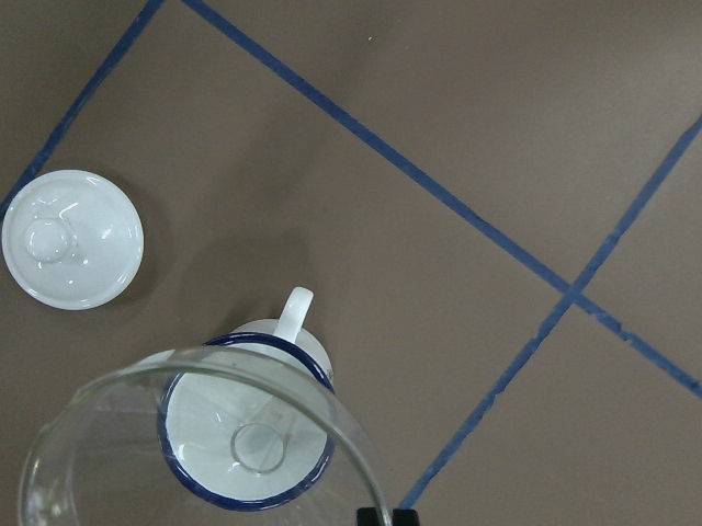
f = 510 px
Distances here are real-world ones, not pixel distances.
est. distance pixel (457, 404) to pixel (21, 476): 14.0 inches
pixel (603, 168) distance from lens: 15.7 inches
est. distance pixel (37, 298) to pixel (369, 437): 10.9 inches
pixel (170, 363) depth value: 8.4 inches
